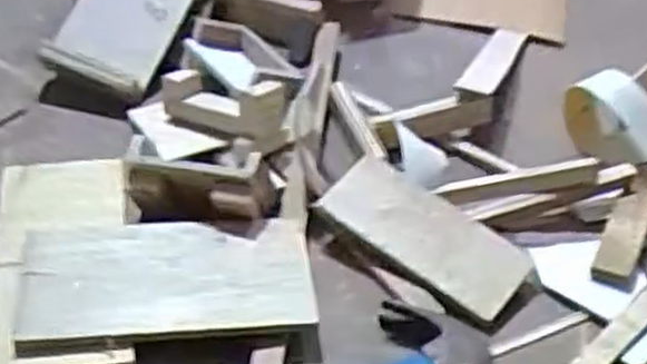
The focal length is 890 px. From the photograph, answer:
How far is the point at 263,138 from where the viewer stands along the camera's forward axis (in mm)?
734

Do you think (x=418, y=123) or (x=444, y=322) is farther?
(x=418, y=123)

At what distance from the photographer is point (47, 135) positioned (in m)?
0.771

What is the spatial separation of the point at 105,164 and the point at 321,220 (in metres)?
0.179

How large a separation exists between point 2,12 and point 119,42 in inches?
5.24

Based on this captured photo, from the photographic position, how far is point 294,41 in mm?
917

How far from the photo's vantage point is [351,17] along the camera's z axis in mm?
969

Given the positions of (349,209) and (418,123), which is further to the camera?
(418,123)

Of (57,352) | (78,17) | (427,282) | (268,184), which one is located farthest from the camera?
(78,17)

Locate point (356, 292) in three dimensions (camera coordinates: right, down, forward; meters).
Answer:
(0.024, 0.080, 0.638)

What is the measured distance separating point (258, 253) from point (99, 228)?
118mm

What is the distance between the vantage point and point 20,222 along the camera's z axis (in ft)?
2.117

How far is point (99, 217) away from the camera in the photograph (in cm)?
65.1

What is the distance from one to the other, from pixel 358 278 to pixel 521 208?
5.78 inches

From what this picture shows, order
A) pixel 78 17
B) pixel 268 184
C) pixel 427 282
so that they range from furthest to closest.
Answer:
pixel 78 17 > pixel 268 184 > pixel 427 282

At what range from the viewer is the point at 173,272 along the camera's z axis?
1.997 feet

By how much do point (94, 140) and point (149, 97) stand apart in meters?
0.063

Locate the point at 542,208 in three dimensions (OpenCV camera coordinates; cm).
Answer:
(17.3, 2.1, 69.9)

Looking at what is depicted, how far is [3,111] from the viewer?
804 millimetres

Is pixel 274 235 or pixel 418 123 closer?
pixel 274 235

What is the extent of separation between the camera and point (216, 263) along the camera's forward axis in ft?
2.031

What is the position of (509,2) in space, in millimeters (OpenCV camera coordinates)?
(273, -260, 1333)

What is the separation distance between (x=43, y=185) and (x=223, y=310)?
0.196 m
